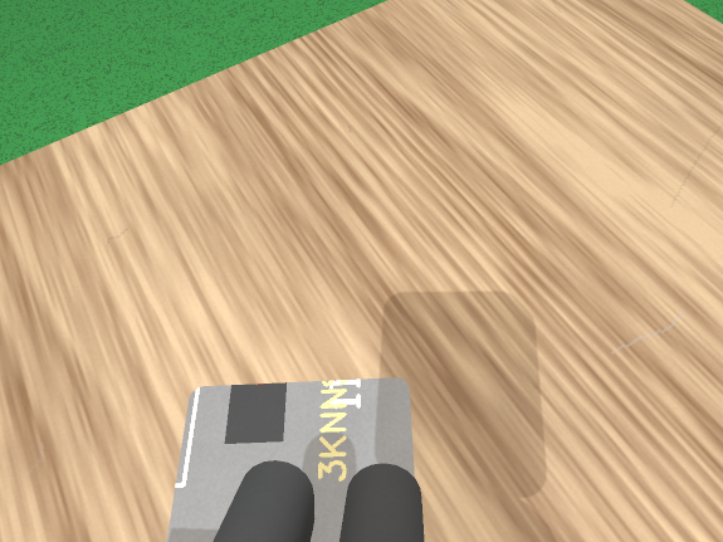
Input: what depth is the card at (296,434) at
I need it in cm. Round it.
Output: About 13 centimetres.
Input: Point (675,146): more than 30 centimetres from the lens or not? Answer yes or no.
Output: No.
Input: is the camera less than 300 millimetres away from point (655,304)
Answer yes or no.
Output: Yes.
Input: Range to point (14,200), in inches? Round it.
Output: About 7 inches.
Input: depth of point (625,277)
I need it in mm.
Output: About 147 millimetres.
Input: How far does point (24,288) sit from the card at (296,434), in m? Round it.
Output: About 0.09 metres.
